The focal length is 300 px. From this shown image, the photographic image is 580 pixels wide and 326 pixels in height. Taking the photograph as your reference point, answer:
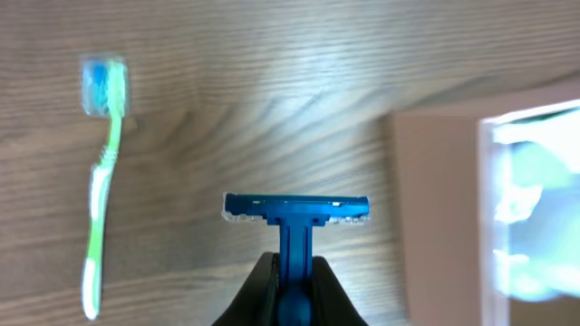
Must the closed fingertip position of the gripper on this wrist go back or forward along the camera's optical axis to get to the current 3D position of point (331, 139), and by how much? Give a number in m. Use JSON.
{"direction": "forward", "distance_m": 0.134}

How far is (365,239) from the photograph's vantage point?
24.9cm

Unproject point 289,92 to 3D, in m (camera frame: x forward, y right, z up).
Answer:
(0.220, -0.001, 0.053)

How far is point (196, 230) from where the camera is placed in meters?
0.229

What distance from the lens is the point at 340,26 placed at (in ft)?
0.708

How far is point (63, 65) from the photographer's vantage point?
198 mm

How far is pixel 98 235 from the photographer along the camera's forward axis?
0.719 feet

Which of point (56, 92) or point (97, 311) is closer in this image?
point (56, 92)

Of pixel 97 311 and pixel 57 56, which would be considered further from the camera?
pixel 97 311

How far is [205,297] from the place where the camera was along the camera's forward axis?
0.240m

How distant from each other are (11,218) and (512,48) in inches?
15.91

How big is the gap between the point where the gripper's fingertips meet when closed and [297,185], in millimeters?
139

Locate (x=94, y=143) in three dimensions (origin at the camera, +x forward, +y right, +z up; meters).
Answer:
(0.209, -0.141, 0.015)

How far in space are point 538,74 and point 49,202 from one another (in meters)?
0.396

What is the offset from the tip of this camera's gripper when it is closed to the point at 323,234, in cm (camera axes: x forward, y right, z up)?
(14.8, 2.7, -2.4)

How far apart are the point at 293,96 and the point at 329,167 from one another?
0.062 metres

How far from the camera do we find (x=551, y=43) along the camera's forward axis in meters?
0.237

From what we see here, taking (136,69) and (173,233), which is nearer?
(136,69)

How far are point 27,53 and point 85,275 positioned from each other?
0.162 meters

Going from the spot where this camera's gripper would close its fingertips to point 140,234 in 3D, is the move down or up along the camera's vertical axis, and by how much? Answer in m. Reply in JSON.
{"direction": "down", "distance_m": 0.020}

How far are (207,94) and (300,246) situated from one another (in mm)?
164

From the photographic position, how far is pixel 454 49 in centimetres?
22.9

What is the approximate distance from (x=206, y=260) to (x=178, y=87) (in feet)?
0.443

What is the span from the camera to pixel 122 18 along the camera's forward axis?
0.198 meters

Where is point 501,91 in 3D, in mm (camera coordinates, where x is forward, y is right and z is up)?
(239, 173, 60)
